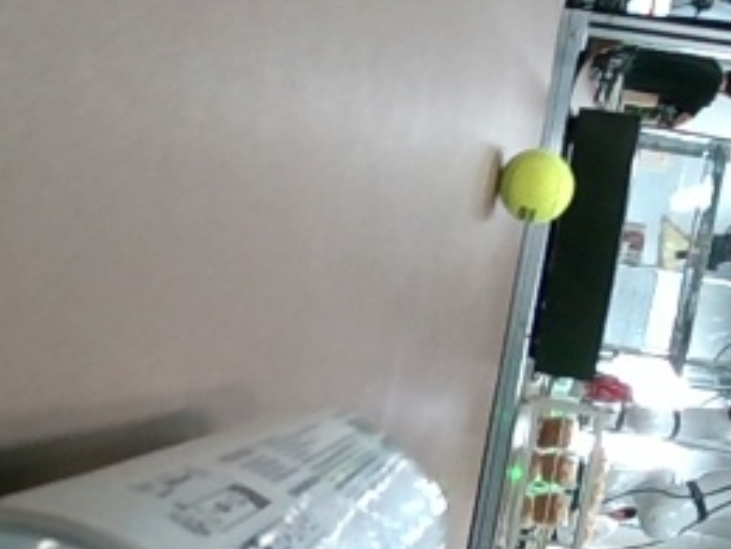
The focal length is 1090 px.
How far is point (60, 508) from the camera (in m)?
0.143
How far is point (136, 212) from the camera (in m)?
0.238
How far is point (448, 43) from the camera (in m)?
0.591
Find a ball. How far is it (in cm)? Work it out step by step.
Location: (535, 181)
Edge pixels: (537, 150), (537, 221)
Size in pixels = 221 - 150 = 71 px
Real size ≈ 6.4 cm
Distance = focal length · real size / size in pixels = 1090 · 6.4 / 71 = 98.3 cm
